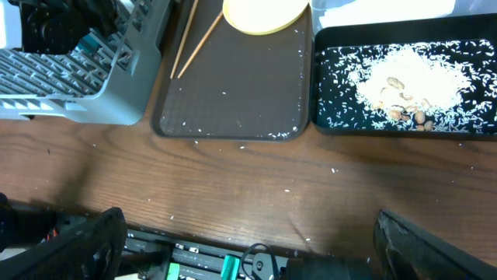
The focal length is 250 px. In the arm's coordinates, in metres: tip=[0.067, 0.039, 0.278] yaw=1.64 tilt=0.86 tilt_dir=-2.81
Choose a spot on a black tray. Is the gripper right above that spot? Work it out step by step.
Black tray: at (251, 67)
Going straight down, the gripper lands at: (306, 240)
Offset right in the picture ≈ -0.078 m
Offset up in the picture ≈ 0.305 m
Picture right, in the arm's axes = (cos(yaw), sin(yaw)) = (cos(1.64), sin(1.64)) = (-0.069, 0.998)
Picture up, in the arm's axes = (-sin(yaw), cos(yaw)) = (-0.998, -0.069)
Move = offset right × picture right + offset up × picture up = -0.078 × (-0.069, 0.998) + 0.305 × (-0.998, -0.069) = (-0.299, -0.099) m
Goal = tip + move = (0.067, 0.039) + (-0.299, -0.099) = (-0.232, -0.060) m
Distance to move = √((-0.299)² + (-0.099)²) = 0.315 m
Lined up (within 0.02 m)? 0.315 ≥ 0.02, so no
